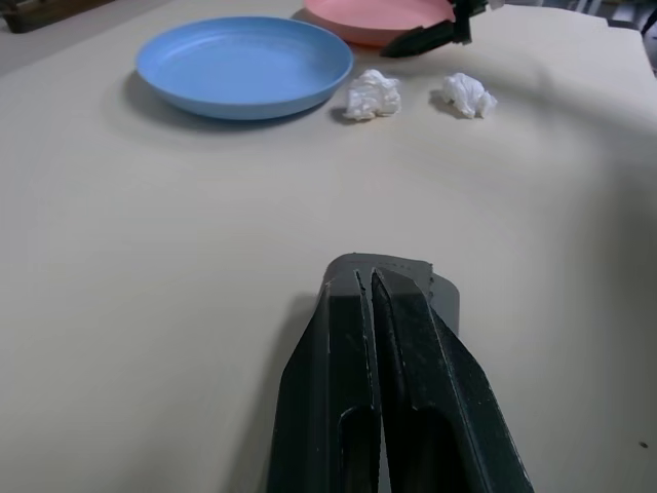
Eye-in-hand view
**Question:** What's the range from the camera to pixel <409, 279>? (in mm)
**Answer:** In camera coordinates, pixel <409, 279> has a depth of 80mm.

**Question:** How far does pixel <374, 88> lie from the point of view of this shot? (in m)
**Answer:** The estimated depth of pixel <374, 88> from the camera is 0.336m.

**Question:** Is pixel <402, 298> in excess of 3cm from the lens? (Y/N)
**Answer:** Y

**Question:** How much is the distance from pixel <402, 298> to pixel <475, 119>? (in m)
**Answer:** The actual distance between pixel <402, 298> and pixel <475, 119> is close to 0.311m.

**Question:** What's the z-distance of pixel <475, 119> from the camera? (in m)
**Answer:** From the lens, pixel <475, 119> is about 0.340m away.

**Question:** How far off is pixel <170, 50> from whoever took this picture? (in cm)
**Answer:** The depth of pixel <170, 50> is 39.3cm.

